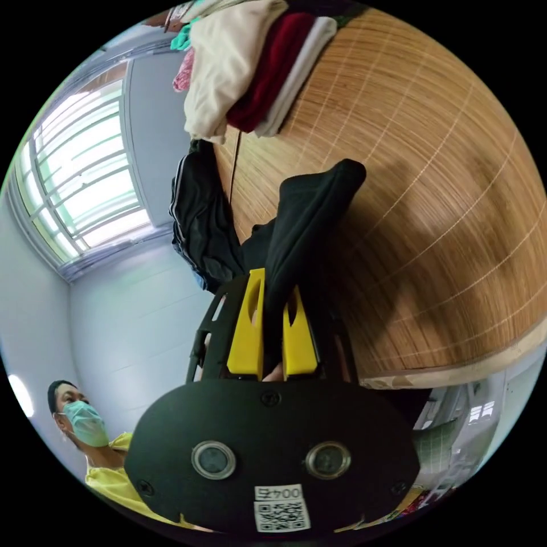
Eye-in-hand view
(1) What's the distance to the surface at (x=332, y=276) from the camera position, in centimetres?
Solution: 28.2 centimetres.
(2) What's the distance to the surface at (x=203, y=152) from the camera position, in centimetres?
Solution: 53.0 centimetres.
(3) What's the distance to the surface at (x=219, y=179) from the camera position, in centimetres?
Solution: 57.9 centimetres.
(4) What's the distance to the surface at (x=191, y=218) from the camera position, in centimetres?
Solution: 61.0 centimetres.
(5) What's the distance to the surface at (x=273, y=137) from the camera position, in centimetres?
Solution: 25.9 centimetres.
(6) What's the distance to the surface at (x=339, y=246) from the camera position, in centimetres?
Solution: 24.5 centimetres.
